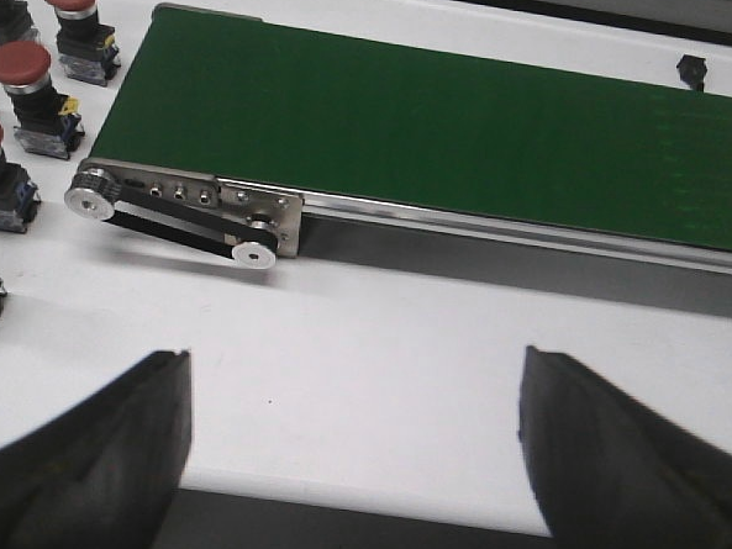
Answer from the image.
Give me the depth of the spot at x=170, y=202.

35.1 cm

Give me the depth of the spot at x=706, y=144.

42.3 cm

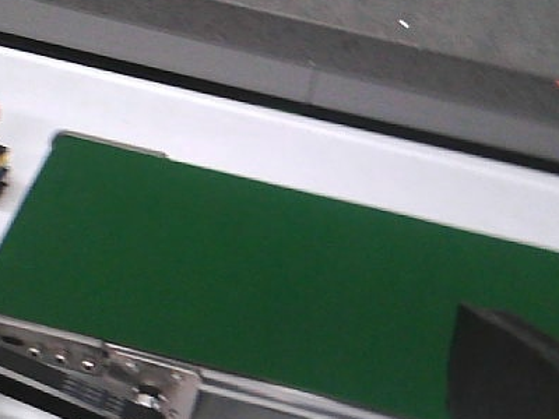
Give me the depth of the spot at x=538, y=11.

67.0 cm

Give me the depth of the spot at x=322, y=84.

61.6 cm

